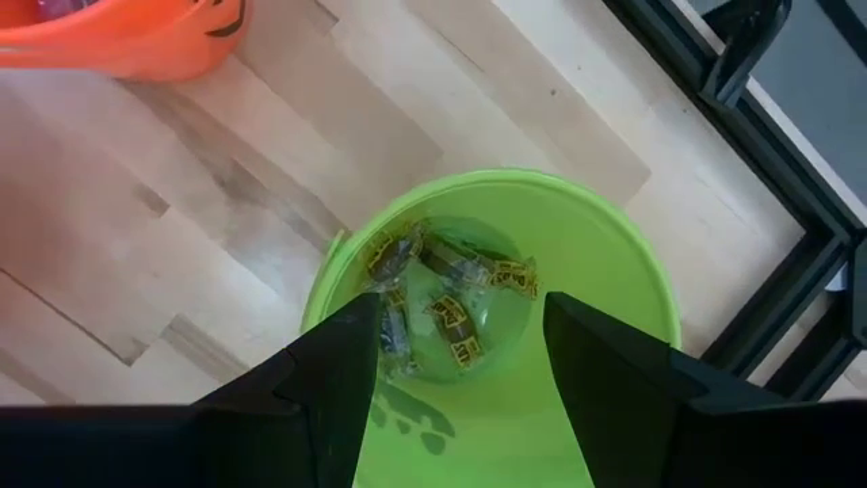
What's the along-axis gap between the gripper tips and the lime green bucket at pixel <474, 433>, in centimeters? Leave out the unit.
8.3
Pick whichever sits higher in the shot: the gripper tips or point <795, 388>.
the gripper tips
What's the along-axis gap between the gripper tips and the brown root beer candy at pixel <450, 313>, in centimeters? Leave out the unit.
13.9
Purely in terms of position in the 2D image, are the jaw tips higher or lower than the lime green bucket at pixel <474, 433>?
higher
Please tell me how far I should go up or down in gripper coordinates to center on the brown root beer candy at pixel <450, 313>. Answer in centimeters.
down by 7.8
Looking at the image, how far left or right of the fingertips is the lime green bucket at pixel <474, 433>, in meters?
right by 0.011
